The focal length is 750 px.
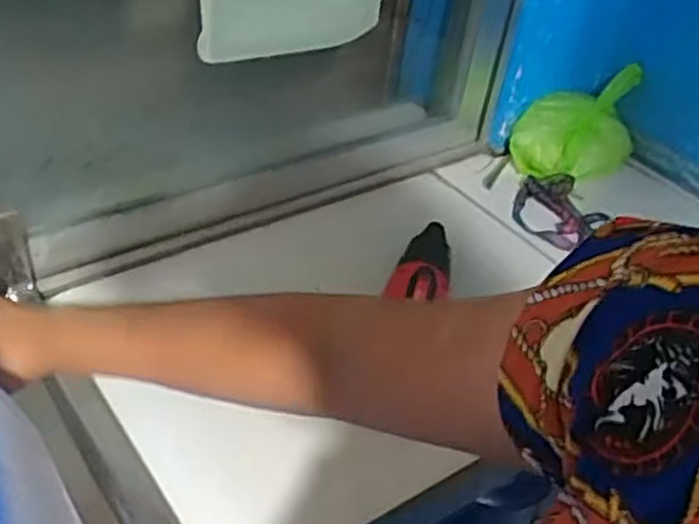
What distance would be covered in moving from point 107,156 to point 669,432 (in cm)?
69.6

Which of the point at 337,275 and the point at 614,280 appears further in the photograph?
the point at 337,275

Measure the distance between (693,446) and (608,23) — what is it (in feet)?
3.177

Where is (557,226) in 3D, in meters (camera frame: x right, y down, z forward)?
(0.279, -0.047, 1.023)

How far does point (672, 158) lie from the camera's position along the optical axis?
1.179 m

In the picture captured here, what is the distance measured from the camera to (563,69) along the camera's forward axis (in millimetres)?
1122

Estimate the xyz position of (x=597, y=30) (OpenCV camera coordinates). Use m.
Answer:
(0.354, -0.329, 1.105)

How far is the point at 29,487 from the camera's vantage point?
0.349 m

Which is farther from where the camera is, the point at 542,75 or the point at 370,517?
the point at 542,75

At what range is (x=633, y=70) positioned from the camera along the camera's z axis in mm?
1150

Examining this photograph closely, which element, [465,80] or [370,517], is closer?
[370,517]

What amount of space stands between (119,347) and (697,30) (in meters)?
0.996

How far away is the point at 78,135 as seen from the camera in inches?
30.83

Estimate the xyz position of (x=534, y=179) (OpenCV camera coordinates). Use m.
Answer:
(0.265, -0.118, 1.096)

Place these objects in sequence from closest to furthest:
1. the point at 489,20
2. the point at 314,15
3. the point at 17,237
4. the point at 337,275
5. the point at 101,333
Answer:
the point at 101,333
the point at 17,237
the point at 314,15
the point at 337,275
the point at 489,20

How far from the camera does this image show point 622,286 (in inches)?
11.97

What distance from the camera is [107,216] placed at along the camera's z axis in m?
0.830

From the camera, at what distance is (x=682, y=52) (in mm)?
1143

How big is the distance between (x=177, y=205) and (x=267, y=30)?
22.4 centimetres

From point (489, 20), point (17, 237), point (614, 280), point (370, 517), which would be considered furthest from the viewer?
point (489, 20)

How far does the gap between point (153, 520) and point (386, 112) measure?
80.0 cm

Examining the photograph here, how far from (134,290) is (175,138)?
0.224m

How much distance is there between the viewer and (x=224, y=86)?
43.27 inches
